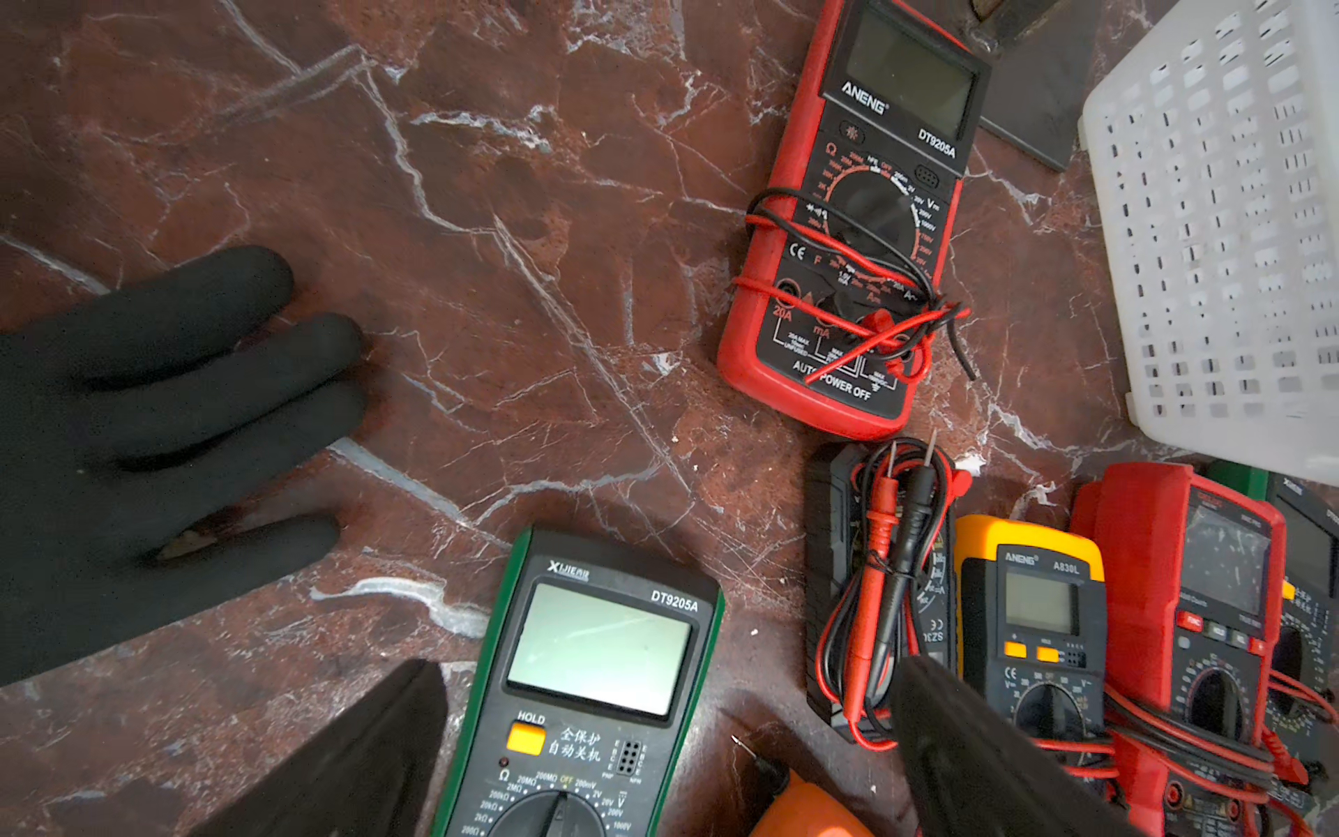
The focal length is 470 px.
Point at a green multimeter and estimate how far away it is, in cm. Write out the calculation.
Pixel: (607, 617)
Edges: (475, 675), (684, 735)
Size in the image = √((684 - 475)² + (735 - 675)²) = 217 px
Actual size ≈ 8.2 cm
Depth = focal length · actual size / size in the image = 470 · 8.2 / 217 = 17.8 cm
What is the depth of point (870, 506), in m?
0.196
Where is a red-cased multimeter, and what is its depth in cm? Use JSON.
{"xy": [1188, 542], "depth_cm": 22.1}
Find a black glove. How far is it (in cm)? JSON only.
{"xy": [150, 423], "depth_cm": 14.7}
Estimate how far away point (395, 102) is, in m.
0.191
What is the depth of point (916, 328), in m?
0.194
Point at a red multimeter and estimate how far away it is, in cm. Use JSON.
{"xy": [839, 312], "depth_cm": 18.1}
